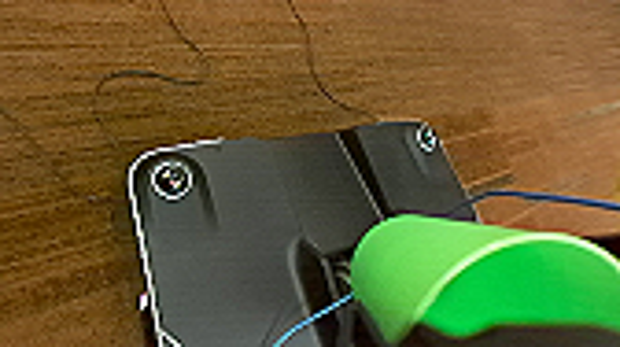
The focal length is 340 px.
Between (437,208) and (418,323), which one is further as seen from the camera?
(437,208)

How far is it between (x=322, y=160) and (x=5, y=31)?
725mm

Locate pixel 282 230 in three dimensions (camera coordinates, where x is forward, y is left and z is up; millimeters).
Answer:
(517, 43, -89)

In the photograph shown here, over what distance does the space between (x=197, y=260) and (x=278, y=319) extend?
0.139 m

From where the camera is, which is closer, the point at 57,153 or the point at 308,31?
the point at 57,153

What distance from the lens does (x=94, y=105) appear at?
0.716 metres

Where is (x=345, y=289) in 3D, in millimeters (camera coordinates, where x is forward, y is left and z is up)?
(465, -49, -162)

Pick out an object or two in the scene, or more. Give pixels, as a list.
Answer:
- green bowl [463,278]

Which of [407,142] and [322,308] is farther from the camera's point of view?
[407,142]

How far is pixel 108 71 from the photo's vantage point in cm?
76.2

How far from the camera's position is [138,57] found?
81.0 centimetres

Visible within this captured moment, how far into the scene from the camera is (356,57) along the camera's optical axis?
37.61 inches

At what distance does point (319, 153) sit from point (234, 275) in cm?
29.5

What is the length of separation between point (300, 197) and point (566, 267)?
0.473m

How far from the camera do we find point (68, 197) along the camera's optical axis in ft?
2.088

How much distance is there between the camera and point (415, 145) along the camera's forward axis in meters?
0.745

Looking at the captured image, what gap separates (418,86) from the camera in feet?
3.324

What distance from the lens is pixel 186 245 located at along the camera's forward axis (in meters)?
0.466
